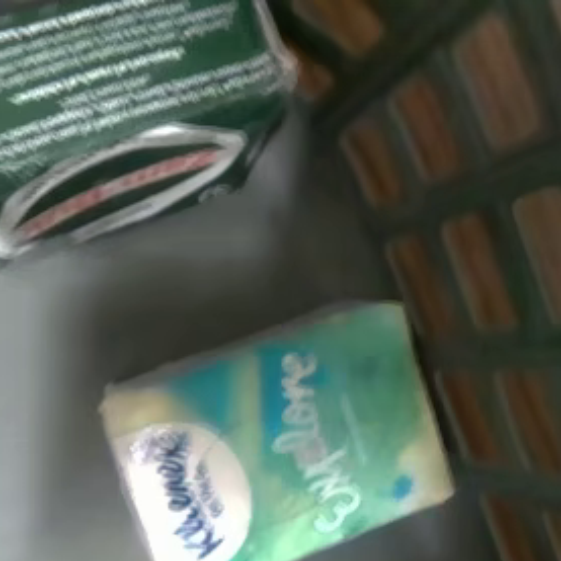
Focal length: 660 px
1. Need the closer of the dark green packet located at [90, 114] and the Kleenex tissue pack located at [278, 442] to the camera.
dark green packet
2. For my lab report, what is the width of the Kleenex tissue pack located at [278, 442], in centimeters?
5.1
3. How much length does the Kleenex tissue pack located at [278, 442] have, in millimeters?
73
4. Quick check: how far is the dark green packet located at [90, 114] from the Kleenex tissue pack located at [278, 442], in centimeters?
7.8
